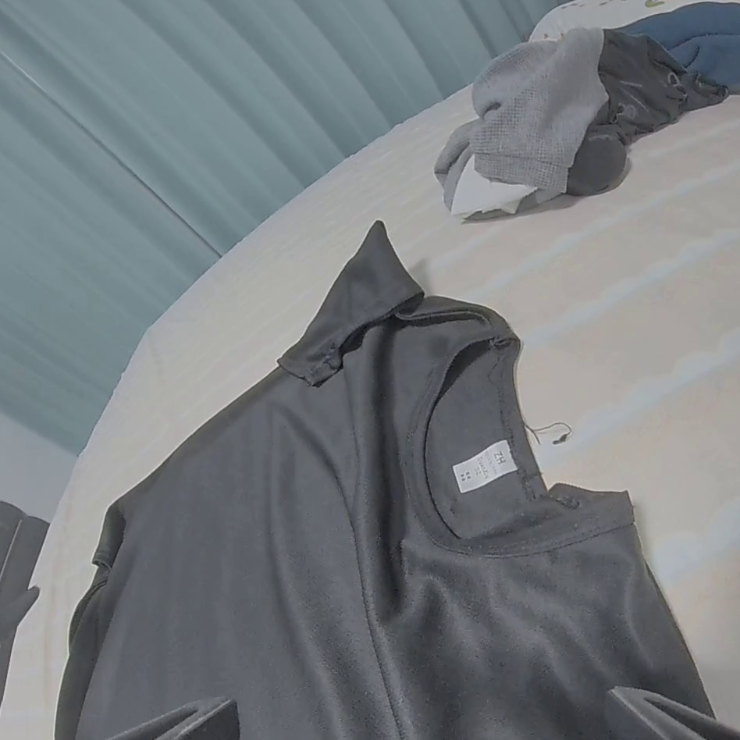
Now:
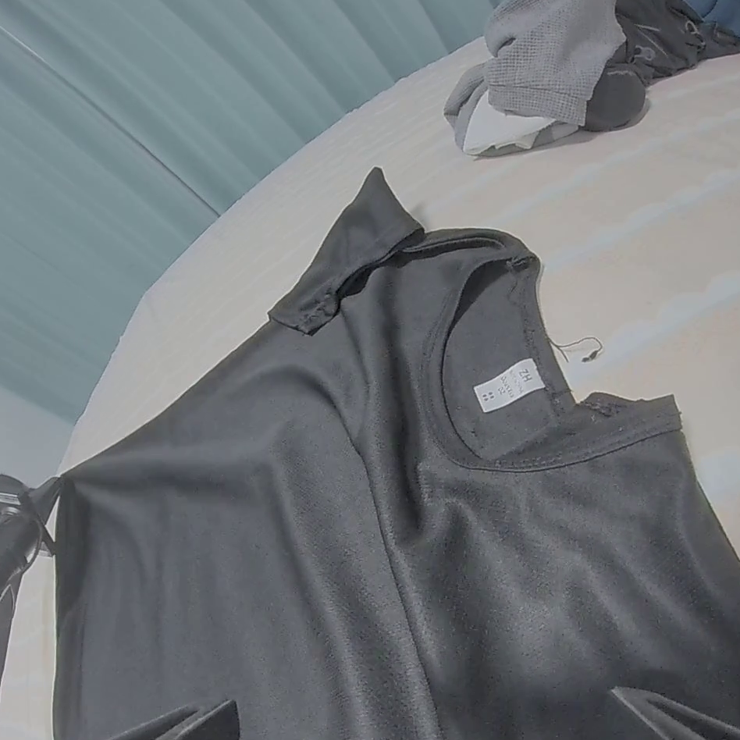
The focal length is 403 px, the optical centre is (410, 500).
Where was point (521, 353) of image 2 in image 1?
[497, 435]
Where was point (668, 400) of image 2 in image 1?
[622, 495]
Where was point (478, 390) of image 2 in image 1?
[457, 470]
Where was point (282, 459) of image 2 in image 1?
[281, 520]
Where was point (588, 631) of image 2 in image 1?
[546, 701]
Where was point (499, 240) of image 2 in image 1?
[484, 316]
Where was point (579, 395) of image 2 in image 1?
[547, 480]
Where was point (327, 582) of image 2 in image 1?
[318, 645]
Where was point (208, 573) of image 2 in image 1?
[209, 627]
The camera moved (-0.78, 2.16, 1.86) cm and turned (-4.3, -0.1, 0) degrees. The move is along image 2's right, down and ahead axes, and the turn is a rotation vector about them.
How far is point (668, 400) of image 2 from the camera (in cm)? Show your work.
Match in image 1: (622, 495)
Lens distortion: too large to triangulate
Depth ≈ 12.1 cm
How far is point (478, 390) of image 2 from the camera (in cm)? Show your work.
Match in image 1: (457, 470)
Lens distortion: small
Without the rotation = (457, 470) rotated by (4.3, 0.1, 0) degrees = (458, 439)
Parallax in y = 439 − 390 = 49 px
Pixels from centre = 439 − 500 = -61 px
Depth = (focal length × move down − pixels from centre × move ahead) ÷ parallax = (403 × 2.16 − (-61) × 1.86) ÷ 49 = (870.48 − (-113.46)) ÷ 49 = 983.94 ÷ 49 = 20.1 cm
